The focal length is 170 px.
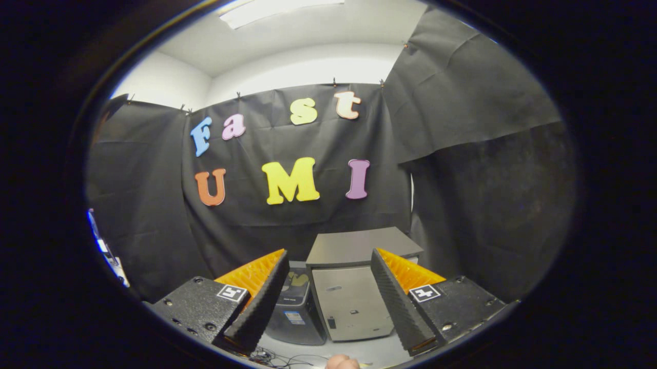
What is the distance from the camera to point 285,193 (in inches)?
38.34

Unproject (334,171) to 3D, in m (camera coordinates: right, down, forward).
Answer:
(0.009, -0.131, 0.987)

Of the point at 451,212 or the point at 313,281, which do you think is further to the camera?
the point at 451,212

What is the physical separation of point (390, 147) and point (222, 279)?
108.6 cm

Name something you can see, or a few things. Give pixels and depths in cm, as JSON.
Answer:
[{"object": "grey box-shaped washing machine", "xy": [354, 302], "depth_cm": 40.8}, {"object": "dark box", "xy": [296, 312], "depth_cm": 45.3}]

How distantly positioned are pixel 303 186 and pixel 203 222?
2.668ft

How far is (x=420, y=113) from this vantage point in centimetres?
69.3

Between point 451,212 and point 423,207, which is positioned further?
point 423,207

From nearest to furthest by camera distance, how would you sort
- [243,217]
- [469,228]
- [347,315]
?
[347,315] → [469,228] → [243,217]

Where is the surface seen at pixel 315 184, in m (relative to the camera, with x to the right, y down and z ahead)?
(-0.099, -0.044, 0.983)

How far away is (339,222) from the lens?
1.002 m

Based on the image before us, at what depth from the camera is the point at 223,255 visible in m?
0.958

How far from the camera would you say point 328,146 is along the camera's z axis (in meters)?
0.964

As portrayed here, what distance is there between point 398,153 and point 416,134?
0.701ft

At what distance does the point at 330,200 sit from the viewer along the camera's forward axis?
99.3 cm

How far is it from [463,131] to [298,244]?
109.4cm

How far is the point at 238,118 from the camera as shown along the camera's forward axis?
0.935 meters

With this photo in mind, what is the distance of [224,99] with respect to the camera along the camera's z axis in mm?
941
